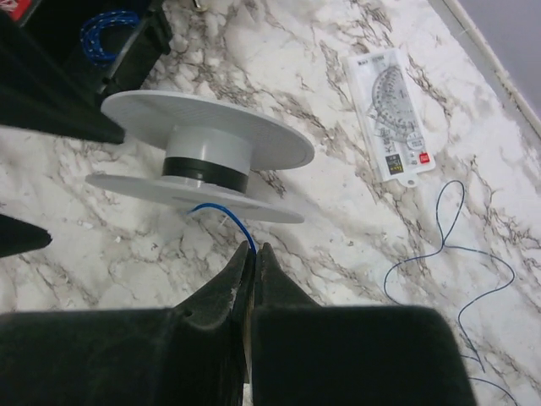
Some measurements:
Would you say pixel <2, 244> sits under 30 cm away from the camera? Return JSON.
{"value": true}
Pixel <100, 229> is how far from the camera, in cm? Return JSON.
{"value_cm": 41.0}
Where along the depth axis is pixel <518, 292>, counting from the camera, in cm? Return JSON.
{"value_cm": 42.3}
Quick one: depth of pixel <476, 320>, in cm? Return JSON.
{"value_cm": 41.7}
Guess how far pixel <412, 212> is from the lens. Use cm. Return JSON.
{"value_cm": 42.9}
